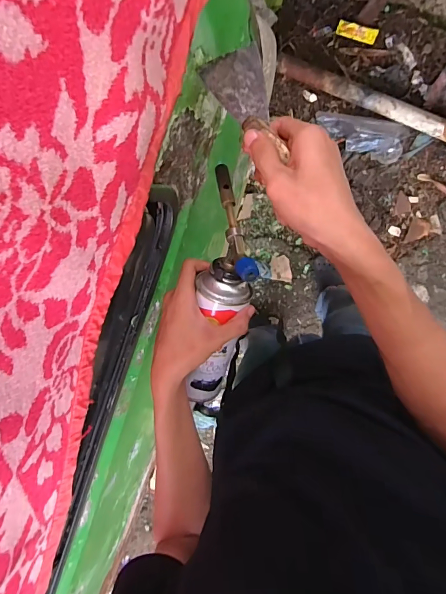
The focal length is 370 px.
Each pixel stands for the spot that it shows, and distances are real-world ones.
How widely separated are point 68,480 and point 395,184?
4.155ft

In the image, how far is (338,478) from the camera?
300 mm

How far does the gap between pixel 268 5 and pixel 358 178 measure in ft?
2.064

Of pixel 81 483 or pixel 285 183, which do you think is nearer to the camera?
pixel 285 183

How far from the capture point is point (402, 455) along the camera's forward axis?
29.4 cm

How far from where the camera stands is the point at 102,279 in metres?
0.355

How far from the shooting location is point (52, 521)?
47.6cm

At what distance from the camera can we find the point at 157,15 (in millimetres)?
263

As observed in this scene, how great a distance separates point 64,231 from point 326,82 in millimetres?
1182

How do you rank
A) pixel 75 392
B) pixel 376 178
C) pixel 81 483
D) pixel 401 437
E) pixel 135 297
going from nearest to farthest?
pixel 401 437, pixel 75 392, pixel 135 297, pixel 81 483, pixel 376 178

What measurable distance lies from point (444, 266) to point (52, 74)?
133.7 cm

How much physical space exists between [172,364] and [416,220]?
1173mm

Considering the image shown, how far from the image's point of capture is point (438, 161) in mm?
1211

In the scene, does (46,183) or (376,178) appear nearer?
(46,183)

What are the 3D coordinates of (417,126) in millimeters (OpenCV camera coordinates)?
(604, -530, 1157)

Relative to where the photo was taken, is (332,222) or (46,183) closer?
(46,183)

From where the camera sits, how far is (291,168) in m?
0.298

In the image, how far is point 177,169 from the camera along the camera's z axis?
41.1 centimetres

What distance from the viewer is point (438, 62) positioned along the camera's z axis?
1135 millimetres

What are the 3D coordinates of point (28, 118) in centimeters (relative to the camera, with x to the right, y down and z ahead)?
(-10.8, -9.9, 20.7)

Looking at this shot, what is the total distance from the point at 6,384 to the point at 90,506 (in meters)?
0.372

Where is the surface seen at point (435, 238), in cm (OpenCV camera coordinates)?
(71.3, -19.6, 124.9)

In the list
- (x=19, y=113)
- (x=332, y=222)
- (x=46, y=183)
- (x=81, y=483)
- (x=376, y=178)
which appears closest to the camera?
(x=19, y=113)
